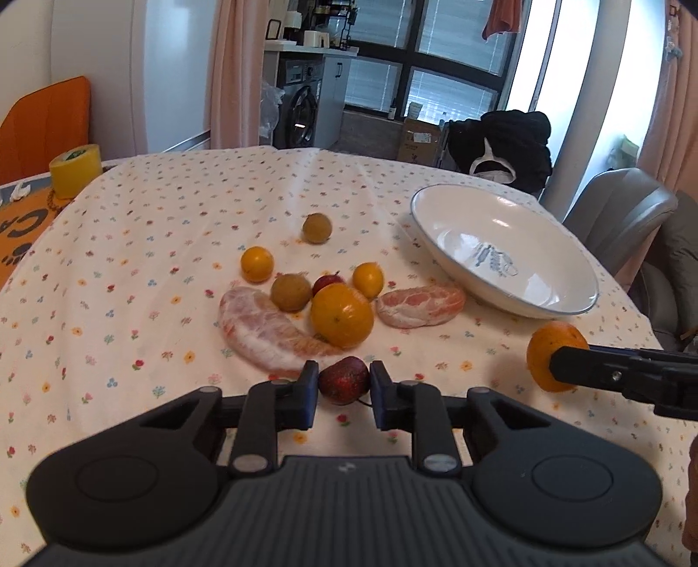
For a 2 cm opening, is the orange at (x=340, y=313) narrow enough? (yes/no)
no
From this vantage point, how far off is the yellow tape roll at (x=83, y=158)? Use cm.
28.9 cm
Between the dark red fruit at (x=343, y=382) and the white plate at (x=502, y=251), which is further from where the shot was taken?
the white plate
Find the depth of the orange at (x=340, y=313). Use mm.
184 mm
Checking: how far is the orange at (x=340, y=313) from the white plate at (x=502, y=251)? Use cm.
22.7 cm
